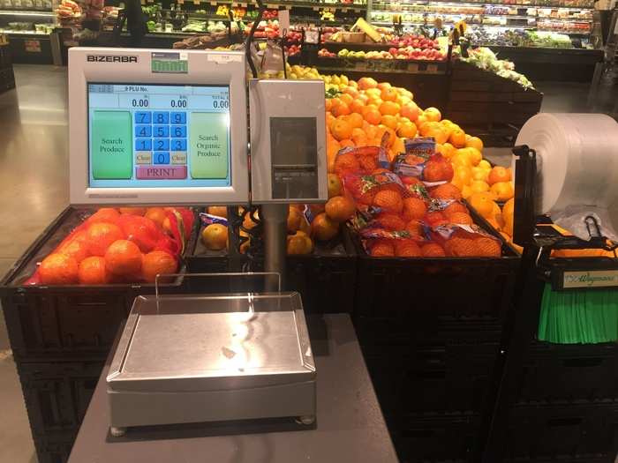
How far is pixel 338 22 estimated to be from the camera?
983cm

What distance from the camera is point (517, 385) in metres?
1.85

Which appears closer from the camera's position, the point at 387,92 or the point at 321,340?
the point at 321,340

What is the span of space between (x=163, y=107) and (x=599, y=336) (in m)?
1.44

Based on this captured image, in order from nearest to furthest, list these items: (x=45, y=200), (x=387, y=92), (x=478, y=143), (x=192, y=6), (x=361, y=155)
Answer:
(x=361, y=155) < (x=478, y=143) < (x=387, y=92) < (x=45, y=200) < (x=192, y=6)

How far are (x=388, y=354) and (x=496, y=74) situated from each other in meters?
5.39

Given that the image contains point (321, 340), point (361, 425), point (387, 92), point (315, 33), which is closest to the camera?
point (361, 425)

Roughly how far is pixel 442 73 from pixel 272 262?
558 centimetres

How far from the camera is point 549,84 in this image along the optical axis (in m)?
11.2

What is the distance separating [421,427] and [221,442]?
1080 mm

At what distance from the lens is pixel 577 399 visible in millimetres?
1905

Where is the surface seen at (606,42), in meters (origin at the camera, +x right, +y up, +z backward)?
(6.19, 3.94, -11.01)

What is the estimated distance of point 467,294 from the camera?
68.9 inches

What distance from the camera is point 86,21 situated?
873cm

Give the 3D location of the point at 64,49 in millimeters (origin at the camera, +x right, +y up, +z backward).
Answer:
(-4949, 3674, -10664)

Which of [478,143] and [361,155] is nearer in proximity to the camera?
[361,155]

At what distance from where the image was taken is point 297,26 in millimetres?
9000

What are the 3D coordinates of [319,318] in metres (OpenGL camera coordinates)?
(0.03, -0.25, -1.54)

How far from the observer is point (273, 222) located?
1304mm

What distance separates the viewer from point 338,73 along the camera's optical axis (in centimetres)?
620

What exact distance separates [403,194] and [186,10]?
8882 mm

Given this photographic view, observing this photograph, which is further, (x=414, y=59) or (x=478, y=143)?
(x=414, y=59)

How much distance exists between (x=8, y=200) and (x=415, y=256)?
4022 millimetres
